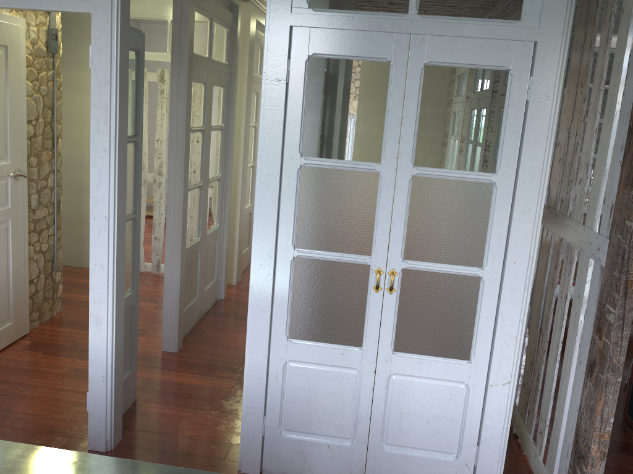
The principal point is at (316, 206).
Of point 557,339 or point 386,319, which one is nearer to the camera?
point 386,319

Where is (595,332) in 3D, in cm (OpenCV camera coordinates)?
(118, 54, 231)

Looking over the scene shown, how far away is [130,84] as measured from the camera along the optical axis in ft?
9.48

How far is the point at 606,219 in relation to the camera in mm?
2333

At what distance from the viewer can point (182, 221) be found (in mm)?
3845

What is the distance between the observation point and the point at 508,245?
7.93ft

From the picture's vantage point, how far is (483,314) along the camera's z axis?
2491 millimetres

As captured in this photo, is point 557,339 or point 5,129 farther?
point 5,129

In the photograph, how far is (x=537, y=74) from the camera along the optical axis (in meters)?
2.29

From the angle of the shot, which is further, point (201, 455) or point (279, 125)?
point (201, 455)

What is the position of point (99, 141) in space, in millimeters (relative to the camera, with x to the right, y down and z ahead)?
(-1017, -307, 2562)

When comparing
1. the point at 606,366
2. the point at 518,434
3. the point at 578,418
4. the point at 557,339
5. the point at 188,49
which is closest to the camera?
the point at 606,366

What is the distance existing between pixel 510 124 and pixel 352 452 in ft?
5.65

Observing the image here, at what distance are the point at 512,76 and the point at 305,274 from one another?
1.26 m

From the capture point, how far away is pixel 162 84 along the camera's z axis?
5.40 metres

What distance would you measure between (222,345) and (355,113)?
247 centimetres

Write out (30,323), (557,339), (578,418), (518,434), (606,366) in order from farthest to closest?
(30,323) > (518,434) > (557,339) > (578,418) > (606,366)

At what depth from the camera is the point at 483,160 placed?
2396mm

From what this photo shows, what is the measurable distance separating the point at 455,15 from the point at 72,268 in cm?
486

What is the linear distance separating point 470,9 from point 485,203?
2.73 feet

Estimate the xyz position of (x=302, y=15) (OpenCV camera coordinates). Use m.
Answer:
(-0.06, -0.82, 2.36)

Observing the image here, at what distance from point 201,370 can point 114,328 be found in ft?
3.85

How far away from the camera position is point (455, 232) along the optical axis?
246 centimetres
